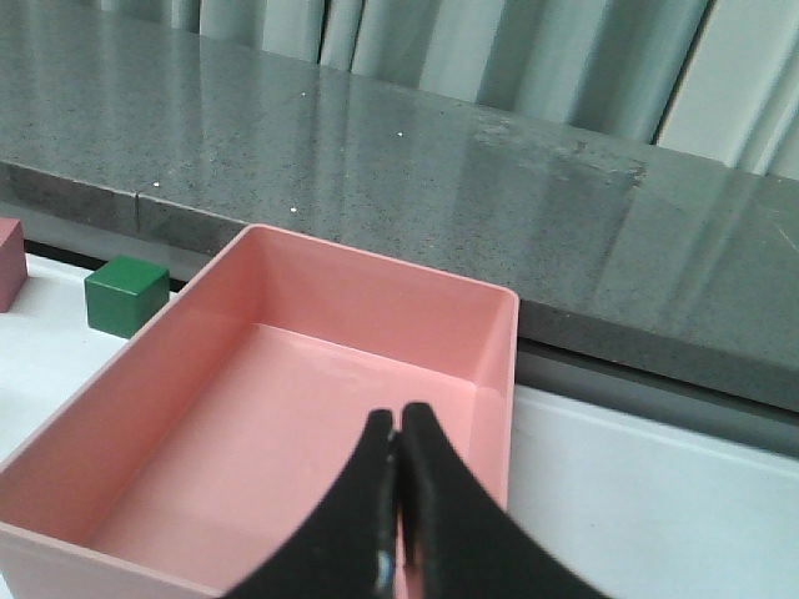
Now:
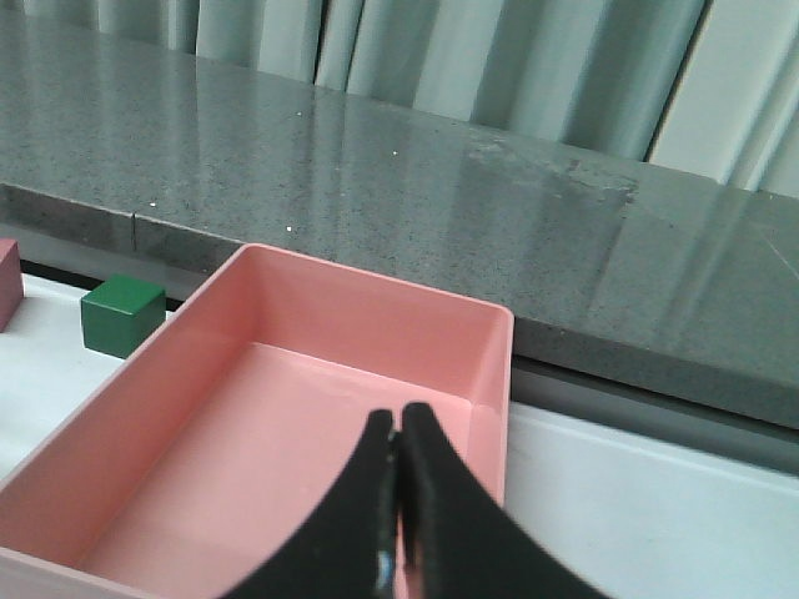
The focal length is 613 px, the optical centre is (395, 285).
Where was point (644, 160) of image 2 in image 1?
[652, 142]
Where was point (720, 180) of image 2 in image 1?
[729, 163]
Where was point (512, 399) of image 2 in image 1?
[517, 383]
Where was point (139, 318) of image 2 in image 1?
[143, 299]
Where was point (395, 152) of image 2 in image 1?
[400, 133]
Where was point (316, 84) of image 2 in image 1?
[320, 64]
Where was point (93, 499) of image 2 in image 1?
[98, 478]
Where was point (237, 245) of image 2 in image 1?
[241, 225]
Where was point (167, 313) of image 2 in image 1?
[171, 294]
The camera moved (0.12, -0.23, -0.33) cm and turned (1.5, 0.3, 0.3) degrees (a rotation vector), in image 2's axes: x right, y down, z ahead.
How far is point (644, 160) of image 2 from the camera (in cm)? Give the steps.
In image 1: (652, 142)
Lens distortion: small
With the camera's turn undone = (652, 142) rotated by (-1.5, -0.3, -0.3) degrees = (646, 158)
Disparity in x = 646 − 644 = 2 px, too small to triangulate
Estimated depth ≈ 109.9 cm
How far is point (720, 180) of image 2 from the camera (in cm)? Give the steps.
In image 1: (729, 163)
Lens distortion: small
With the camera's turn undone = (729, 163) rotated by (-1.5, -0.3, -0.3) degrees = (723, 178)
Disparity in x = 723 − 720 = 3 px, too small to triangulate
Estimated depth ≈ 106.1 cm
